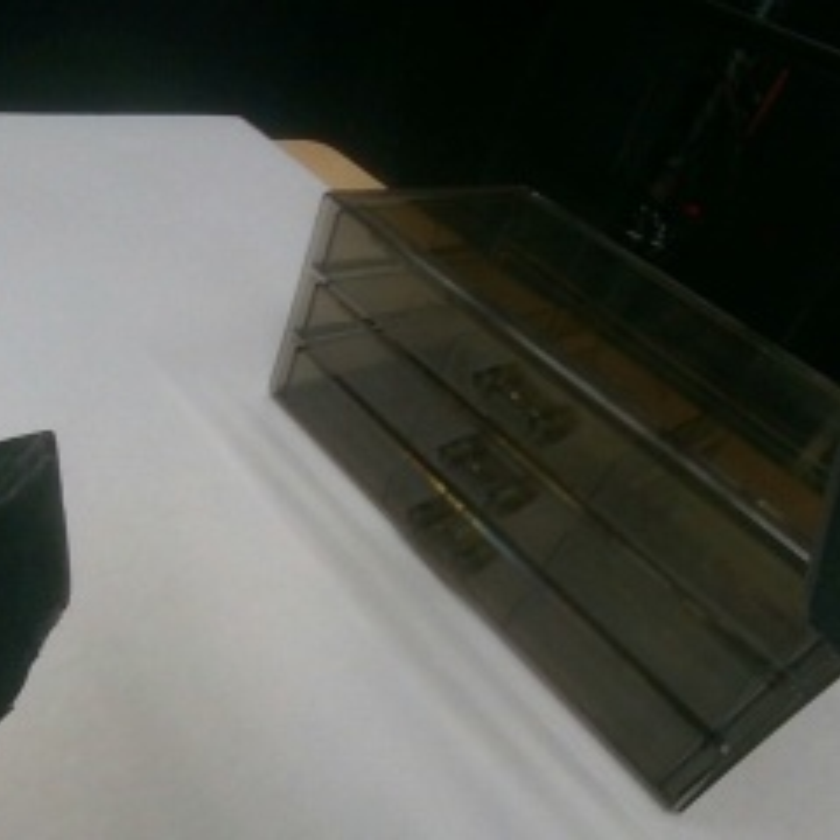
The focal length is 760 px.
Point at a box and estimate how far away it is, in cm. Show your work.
Position in the image: (586, 439)
Endpoints: (359, 193), (835, 677)
Size in the image = sqrt((835 - 359)^2 + (677 - 193)^2) = 679 px
Real size: about 22.8 cm
Distance from the camera = focal length * real size / size in the image = 760 * 22.8 / 679 = 25.5 cm
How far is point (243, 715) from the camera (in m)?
0.234
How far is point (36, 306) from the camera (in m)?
0.364
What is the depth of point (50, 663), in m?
0.229
